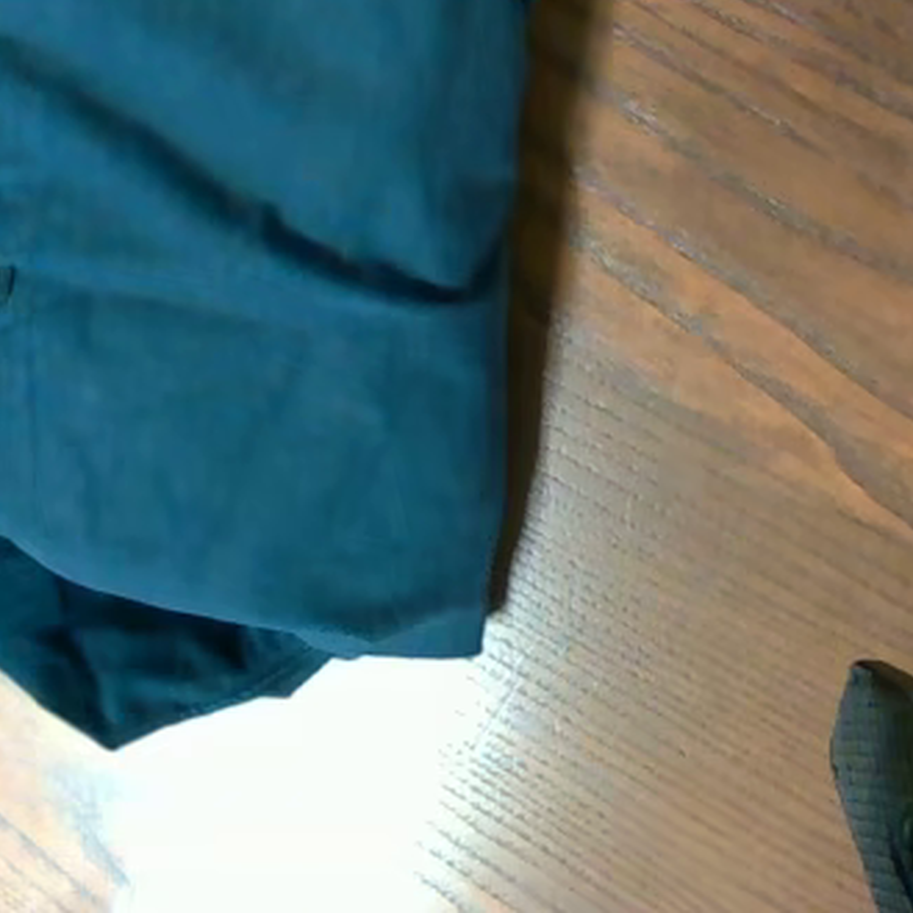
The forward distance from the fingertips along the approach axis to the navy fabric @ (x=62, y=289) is 14.6 centimeters.
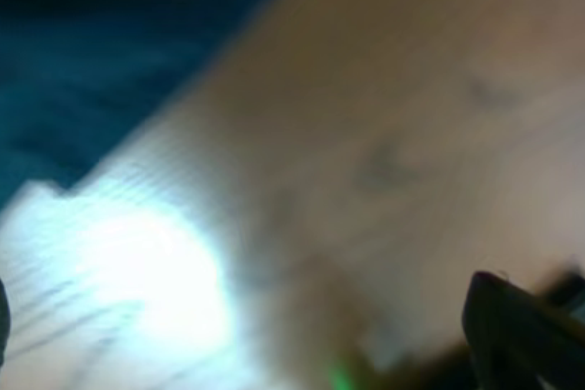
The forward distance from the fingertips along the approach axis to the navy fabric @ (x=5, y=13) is 11.1 centimeters.
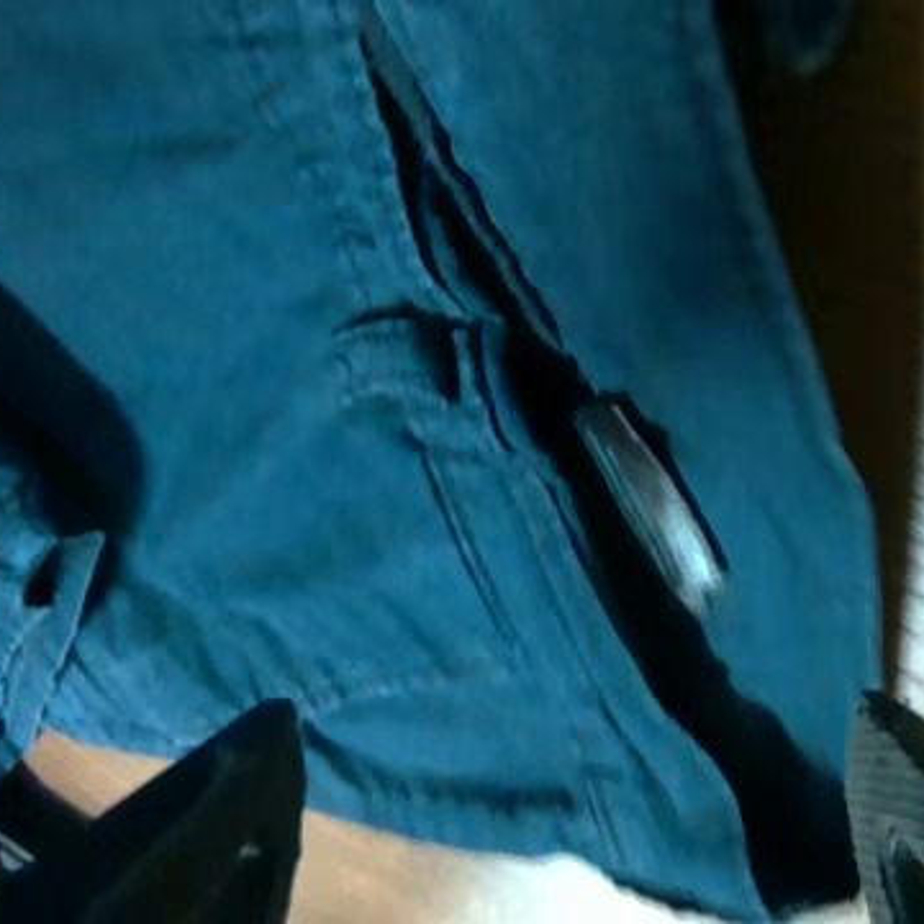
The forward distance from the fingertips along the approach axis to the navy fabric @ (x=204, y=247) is 7.3 centimeters.
